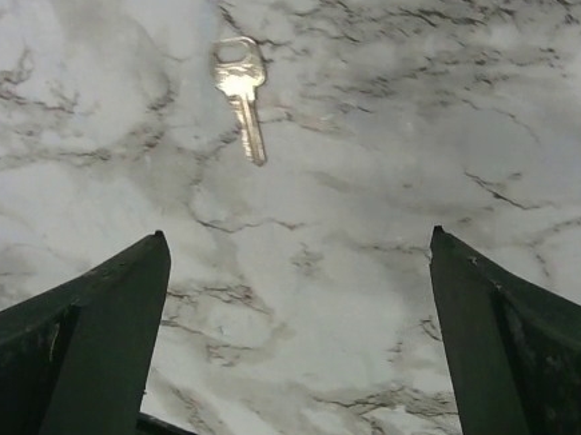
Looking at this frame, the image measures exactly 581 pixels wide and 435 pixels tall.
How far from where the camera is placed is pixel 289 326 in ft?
0.845

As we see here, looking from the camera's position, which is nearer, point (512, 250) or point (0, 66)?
point (512, 250)

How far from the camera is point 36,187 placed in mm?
285

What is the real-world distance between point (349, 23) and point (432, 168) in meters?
0.062

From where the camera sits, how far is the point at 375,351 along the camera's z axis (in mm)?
244

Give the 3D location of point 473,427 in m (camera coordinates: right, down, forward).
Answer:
(0.039, 0.045, 0.112)

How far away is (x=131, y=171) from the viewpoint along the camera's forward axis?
0.833 feet

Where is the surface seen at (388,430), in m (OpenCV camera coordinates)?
(0.048, 0.105, 0.263)

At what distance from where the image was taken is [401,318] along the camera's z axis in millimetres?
230

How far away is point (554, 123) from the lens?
170 millimetres

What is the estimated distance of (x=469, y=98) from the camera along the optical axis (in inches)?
7.00

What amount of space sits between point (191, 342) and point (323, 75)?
0.548ft

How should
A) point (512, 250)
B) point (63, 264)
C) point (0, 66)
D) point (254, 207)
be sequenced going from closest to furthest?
1. point (512, 250)
2. point (254, 207)
3. point (0, 66)
4. point (63, 264)

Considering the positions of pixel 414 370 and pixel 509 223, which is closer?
pixel 509 223

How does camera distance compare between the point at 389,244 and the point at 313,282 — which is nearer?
the point at 389,244

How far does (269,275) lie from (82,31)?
0.137 m

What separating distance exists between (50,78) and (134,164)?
57mm

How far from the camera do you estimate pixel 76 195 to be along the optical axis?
276 mm

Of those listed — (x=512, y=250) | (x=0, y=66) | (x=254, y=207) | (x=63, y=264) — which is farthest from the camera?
(x=63, y=264)

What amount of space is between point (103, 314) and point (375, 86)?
126mm

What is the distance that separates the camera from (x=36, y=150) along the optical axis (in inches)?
10.74

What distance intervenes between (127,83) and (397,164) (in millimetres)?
124

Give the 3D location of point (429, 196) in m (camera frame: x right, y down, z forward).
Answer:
(0.054, -0.008, 0.200)
